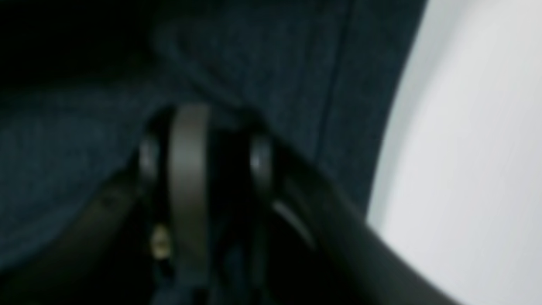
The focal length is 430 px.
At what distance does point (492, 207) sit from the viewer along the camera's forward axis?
12.5cm

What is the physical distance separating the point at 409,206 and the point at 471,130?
1.03 inches

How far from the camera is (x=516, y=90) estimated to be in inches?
4.79

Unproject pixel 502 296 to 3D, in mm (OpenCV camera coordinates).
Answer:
(65, 41, 127)

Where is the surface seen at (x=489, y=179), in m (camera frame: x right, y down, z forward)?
(0.059, 0.008, 0.124)

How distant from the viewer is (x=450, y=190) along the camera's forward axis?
0.410ft

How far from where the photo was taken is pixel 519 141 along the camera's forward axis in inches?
4.85

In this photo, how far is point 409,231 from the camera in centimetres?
12.6

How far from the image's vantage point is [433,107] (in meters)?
0.123

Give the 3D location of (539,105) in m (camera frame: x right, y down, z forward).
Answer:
(0.070, -0.012, 0.122)

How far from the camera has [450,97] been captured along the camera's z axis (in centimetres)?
12.2

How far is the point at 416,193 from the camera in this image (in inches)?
4.93

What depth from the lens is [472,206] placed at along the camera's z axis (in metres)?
0.125
